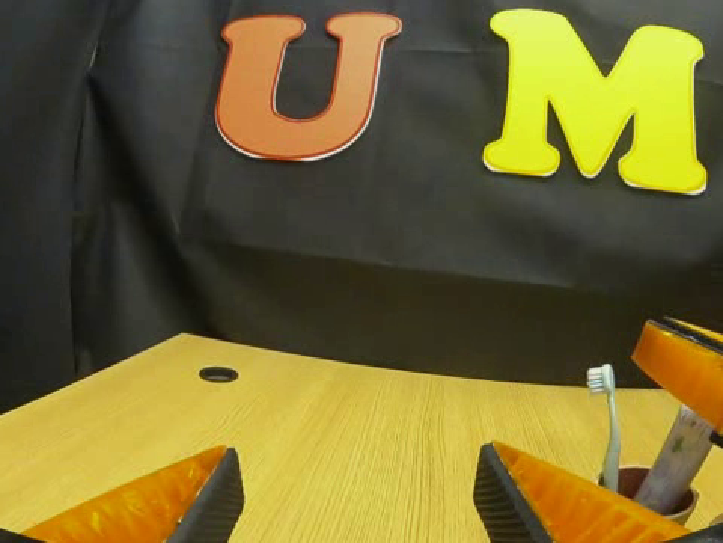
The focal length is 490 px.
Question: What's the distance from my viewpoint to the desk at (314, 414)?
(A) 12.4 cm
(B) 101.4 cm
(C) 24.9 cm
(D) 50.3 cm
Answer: D

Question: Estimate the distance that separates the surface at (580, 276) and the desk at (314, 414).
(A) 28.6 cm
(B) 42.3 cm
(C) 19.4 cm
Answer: B

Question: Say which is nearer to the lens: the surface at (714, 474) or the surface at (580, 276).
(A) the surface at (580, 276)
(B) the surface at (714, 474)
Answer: B

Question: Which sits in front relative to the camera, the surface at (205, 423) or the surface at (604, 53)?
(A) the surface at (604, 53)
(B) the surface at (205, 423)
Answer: B

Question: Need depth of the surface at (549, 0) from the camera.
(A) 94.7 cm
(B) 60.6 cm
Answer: B

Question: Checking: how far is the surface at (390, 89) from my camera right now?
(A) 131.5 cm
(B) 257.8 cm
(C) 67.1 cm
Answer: C

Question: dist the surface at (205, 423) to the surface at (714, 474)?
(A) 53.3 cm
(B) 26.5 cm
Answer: A

